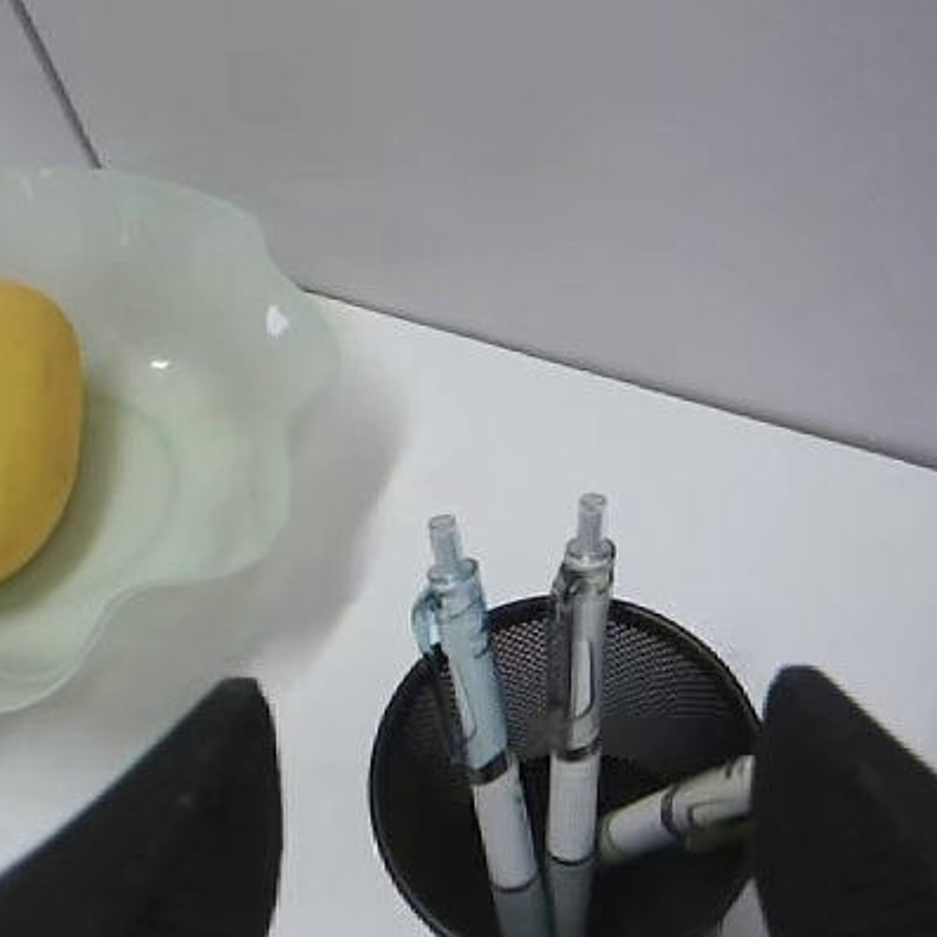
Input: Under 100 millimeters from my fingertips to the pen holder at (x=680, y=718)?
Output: No.
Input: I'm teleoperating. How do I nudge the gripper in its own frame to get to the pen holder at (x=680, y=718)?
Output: 39 millimeters to the right; 78 millimeters down; 123 millimeters forward.
